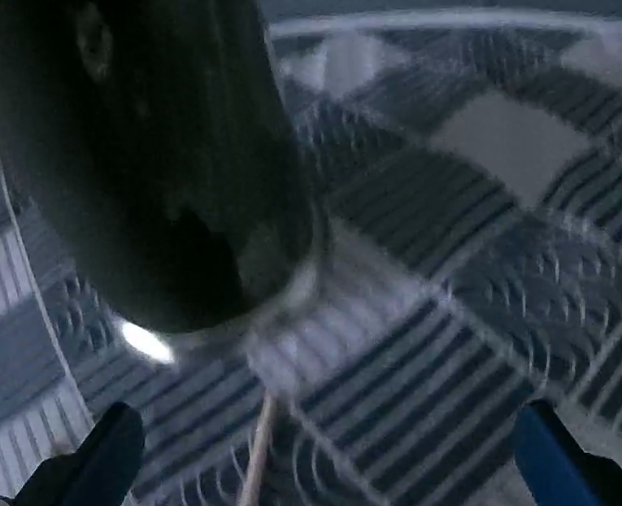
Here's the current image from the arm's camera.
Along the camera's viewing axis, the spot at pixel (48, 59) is 10.8 centimeters out.
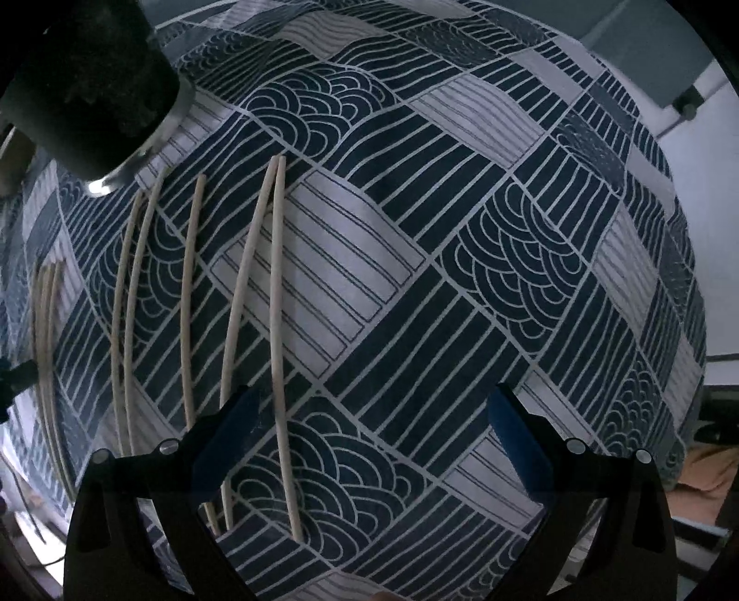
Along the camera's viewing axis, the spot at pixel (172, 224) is 12.1 centimeters out.
